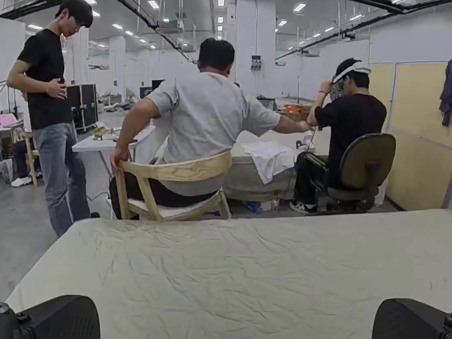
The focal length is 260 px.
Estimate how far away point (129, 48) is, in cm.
692.4
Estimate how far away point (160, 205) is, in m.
1.167
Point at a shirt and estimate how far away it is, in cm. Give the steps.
Position in the image: (212, 111)
Opposite edges: (206, 71), (222, 153)
Apparent span = √((222 - 206)² + (153 - 71)²) = 84 px
Actual span ≈ 38.5 cm
Depth = focal length × actual span / apparent span = 260 × 38.5 / 84 = 119.2 cm
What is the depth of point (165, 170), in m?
1.042
